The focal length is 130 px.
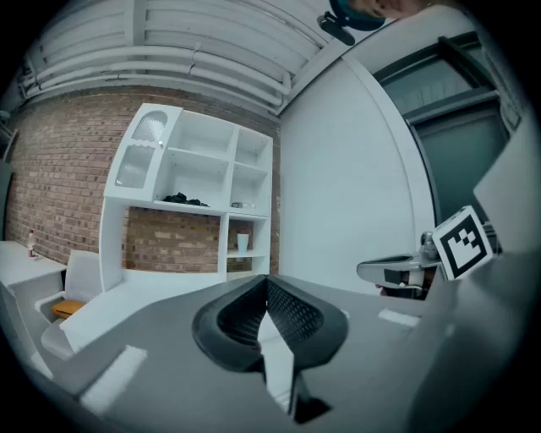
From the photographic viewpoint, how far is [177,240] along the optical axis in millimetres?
807

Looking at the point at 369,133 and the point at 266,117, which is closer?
the point at 369,133

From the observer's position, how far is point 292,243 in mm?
1126

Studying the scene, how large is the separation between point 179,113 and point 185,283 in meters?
1.13

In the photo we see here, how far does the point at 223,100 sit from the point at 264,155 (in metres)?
0.94

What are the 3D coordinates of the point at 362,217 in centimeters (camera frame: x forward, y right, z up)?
(65.7, 55.9, -2.7)

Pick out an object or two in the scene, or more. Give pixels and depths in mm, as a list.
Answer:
- cup (242, 242): 830 mm

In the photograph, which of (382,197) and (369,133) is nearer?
(382,197)

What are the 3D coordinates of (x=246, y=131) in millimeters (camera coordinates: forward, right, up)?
(867, -164, 623)

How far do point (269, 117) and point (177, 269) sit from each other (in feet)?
6.25

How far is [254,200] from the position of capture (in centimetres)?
105.7

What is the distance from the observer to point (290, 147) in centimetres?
128.8

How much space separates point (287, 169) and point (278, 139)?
50.6 centimetres

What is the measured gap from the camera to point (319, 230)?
0.91m

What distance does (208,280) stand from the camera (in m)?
0.80

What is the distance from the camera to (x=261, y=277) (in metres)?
0.10

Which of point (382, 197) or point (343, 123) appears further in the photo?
point (343, 123)

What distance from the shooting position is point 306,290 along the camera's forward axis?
0.249 ft
